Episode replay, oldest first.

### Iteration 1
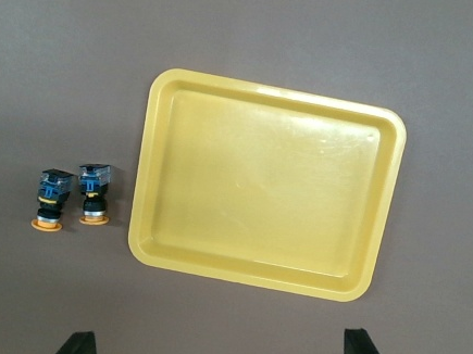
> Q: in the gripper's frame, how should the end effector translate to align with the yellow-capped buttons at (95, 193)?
Left: 18.6 cm; up: 0.2 cm

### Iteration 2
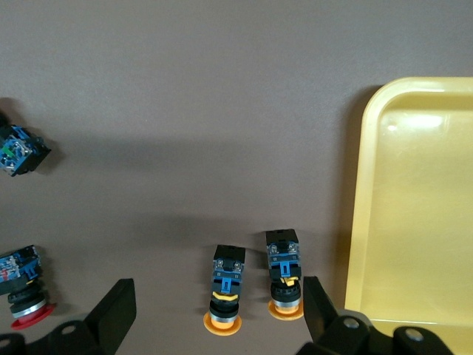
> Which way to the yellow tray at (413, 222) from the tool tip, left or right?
Right
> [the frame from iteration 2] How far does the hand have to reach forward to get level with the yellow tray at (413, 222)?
11.3 cm
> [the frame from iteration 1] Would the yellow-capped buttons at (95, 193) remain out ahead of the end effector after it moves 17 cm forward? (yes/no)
Yes
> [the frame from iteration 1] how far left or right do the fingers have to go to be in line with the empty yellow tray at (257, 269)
Right: 2.7 cm
